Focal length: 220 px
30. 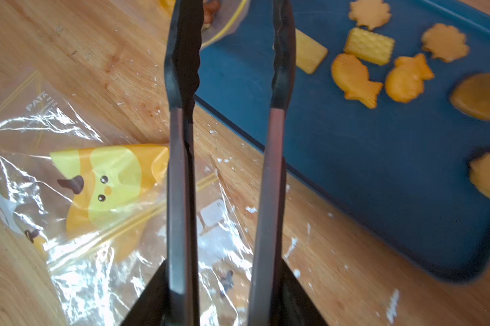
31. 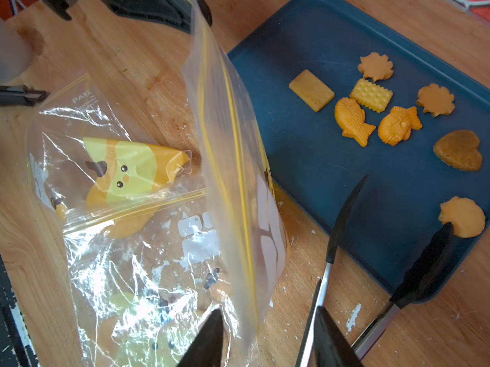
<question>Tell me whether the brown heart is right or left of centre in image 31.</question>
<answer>Right</answer>
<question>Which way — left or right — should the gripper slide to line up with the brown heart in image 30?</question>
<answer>Right</answer>
